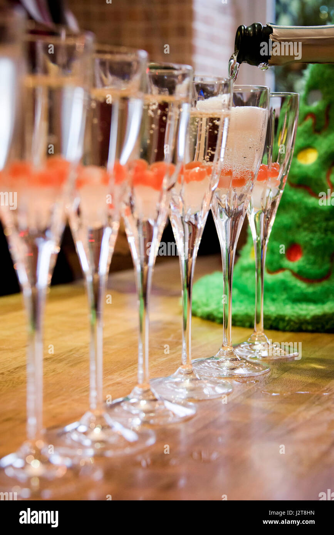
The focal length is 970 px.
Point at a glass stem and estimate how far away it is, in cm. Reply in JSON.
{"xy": [144, 310], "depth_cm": 62.4}
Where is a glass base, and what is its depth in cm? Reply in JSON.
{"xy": [101, 437], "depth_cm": 56.7}
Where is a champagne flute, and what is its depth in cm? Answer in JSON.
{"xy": [103, 228], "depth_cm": 56.9}
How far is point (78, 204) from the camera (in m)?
0.559
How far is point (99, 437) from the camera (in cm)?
56.7
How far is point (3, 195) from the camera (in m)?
0.509
